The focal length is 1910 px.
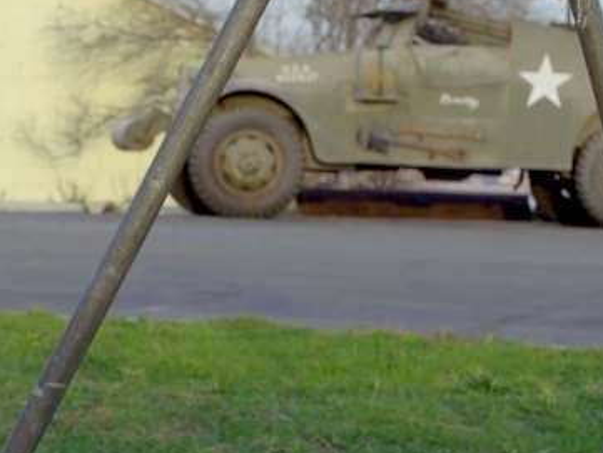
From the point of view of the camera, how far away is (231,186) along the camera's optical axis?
1724 centimetres

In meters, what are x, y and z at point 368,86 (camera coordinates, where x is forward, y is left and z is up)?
(17.59, -0.61, 1.29)

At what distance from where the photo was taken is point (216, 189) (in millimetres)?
17221

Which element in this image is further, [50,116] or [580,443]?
[50,116]

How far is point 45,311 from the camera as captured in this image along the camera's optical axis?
358 inches

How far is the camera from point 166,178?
347 cm

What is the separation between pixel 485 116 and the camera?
17.8 m

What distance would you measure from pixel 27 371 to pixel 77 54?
29.4 metres

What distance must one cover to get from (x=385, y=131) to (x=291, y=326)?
9035 millimetres

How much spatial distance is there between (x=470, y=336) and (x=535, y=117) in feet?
30.7

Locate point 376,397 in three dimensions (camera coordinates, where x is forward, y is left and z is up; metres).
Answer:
(6.80, -0.27, -0.60)

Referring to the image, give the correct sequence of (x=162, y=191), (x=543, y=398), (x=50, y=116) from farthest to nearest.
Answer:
(x=50, y=116)
(x=543, y=398)
(x=162, y=191)

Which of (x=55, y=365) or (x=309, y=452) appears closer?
(x=55, y=365)

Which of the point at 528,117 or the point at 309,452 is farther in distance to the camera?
the point at 528,117

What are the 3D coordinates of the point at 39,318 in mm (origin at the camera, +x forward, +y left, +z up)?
(8587, 1183, -414)

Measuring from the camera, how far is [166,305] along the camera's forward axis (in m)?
10.1

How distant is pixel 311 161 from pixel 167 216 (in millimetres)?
1430

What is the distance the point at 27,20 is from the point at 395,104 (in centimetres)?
1922

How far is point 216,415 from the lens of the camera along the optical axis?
6.32 metres

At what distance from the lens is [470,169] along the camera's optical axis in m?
18.0

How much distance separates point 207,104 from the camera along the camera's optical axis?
3486 millimetres

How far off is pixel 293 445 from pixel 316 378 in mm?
1336

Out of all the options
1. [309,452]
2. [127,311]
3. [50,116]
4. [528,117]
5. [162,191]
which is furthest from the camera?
[50,116]
